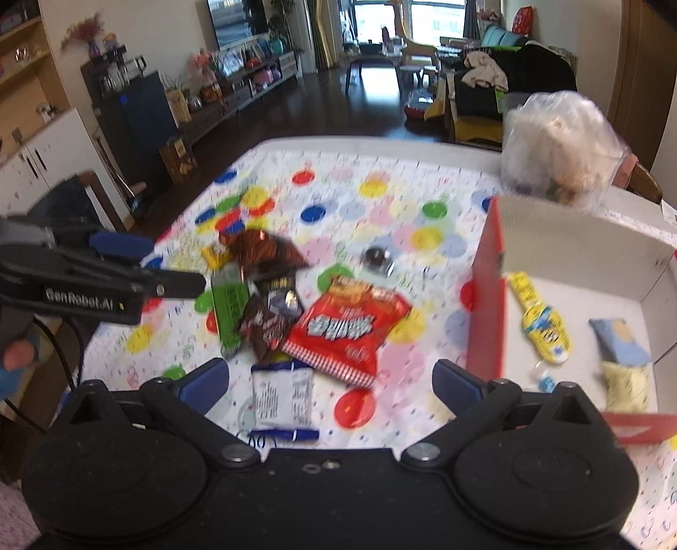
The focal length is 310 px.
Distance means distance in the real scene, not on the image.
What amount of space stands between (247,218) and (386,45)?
3481 mm

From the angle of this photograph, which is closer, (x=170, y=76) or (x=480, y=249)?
(x=480, y=249)

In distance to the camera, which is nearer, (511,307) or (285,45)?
(511,307)

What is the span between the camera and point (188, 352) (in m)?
0.34

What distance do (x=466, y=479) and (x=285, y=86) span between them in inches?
175.37

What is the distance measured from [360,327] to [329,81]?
4.18 m

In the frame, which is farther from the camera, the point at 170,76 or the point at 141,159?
the point at 170,76

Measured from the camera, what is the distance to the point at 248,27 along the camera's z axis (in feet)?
9.34

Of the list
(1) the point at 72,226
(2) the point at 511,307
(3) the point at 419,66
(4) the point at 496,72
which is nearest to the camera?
(1) the point at 72,226

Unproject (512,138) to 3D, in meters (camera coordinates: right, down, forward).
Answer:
(0.279, -0.231, 0.390)

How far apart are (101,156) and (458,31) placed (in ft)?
15.09

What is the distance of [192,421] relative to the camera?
0.07 m

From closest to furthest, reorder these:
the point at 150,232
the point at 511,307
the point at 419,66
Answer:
the point at 511,307
the point at 150,232
the point at 419,66

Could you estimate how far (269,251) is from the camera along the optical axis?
1.137ft

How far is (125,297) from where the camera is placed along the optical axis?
4.92 inches

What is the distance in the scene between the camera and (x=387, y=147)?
0.58 metres

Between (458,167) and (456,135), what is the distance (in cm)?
157.4

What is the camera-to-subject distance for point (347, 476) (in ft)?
0.17

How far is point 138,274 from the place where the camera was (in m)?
0.14

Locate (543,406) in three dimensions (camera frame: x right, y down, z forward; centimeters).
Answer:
(5.7, 3.2, 6.7)

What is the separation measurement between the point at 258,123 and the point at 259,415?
3025 millimetres

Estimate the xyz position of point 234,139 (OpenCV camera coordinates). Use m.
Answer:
(-0.871, -1.319, 2.492)

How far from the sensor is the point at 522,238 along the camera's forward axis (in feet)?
1.01
